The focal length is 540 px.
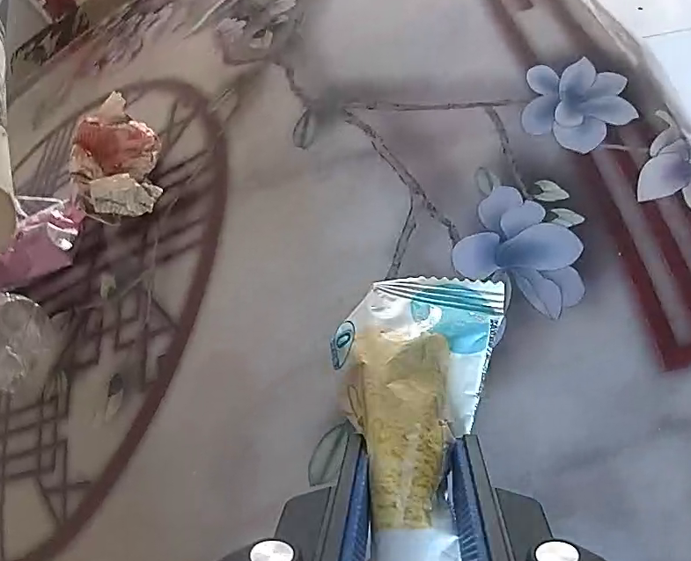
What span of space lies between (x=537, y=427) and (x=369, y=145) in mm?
168

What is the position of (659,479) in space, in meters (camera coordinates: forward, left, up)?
(0.150, -0.104, -0.066)

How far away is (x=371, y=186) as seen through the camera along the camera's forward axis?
0.264 meters

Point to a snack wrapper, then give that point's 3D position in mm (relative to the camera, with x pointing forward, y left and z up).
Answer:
(407, 397), at (116, -14, -26)

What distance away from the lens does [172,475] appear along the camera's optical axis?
236 millimetres

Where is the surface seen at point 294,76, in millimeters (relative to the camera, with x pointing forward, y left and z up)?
(342, 36, 136)

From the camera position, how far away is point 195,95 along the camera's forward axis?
38.7 cm

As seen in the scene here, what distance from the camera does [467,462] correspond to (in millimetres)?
98

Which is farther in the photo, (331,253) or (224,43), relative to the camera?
(224,43)

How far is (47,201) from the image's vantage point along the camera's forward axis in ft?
1.289

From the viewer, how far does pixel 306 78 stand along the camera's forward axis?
334 mm

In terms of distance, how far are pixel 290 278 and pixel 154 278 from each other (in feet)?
0.319

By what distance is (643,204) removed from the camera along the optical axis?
0.650ft

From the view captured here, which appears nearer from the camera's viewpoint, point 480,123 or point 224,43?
point 480,123

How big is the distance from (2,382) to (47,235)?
0.353ft

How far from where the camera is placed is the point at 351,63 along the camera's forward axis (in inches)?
12.67

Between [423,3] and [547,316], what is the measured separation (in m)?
0.240

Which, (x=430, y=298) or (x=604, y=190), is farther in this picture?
(x=604, y=190)
